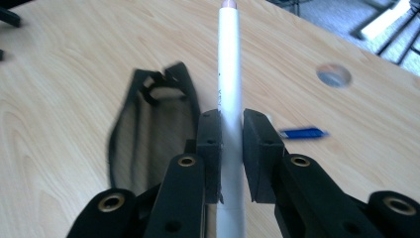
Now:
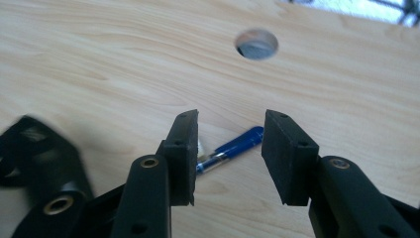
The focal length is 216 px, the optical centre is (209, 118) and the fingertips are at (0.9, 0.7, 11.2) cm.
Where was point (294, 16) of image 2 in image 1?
[373, 65]
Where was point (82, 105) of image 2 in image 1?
[198, 71]
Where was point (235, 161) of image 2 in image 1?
[291, 144]
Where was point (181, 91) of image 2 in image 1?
[267, 87]
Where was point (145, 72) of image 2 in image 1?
[245, 66]
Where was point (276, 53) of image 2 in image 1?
[348, 86]
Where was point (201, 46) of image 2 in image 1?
[291, 62]
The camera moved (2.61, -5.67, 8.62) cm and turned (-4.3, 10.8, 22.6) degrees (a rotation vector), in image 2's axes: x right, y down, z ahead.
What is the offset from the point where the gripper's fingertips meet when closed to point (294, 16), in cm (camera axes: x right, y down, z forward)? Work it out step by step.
Same point in image 1: (373, 65)
Lens distortion: small
Without the rotation = (373, 65) rotated by (4.3, -10.8, -22.6) degrees = (289, 7)
Disparity in y = 7 - 16 = -9 px, too small to triangulate
Depth ≈ 26.7 cm
Right of the camera ≈ 10.6 cm
Down from the camera ≈ -12.8 cm
From the fingertips = (right, down, depth) - fingertips = (10.6, -12.8, 26.7) - (0.9, 0.7, 11.2) = (9.7, -13.5, 15.5) cm
Between the fingers? no
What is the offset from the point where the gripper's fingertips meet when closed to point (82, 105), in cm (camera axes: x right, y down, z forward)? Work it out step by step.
Same point in image 1: (198, 71)
Lens distortion: small
Without the rotation = (198, 71) rotated by (4.3, -10.8, -22.6) degrees = (135, 69)
Disparity in x = 135 - 82 = 53 px
Pixels from centre = 135 - 209 = -74 px
Depth = (focal length × move right - pixels from centre × move ahead) / disparity = (216 × 2.61 - (-74) × 8.62) / 53 = (563.76 - (-637.88)) / 53 = 1201.64 / 53 = 22.7 cm
Right of the camera = (x - centre x) × depth / focal length = (82 - 209) × 22.7 / 216 = -13.3 cm
Down from the camera = (y - centre y) × depth / focal length = (105 - 118) × 22.7 / 216 = -1.4 cm
From the fingertips = (right, down, depth) - fingertips = (-13.3, -1.4, 22.7) - (0.9, 0.7, 11.2) = (-14.2, -2.1, 11.5) cm
Between the fingers? no
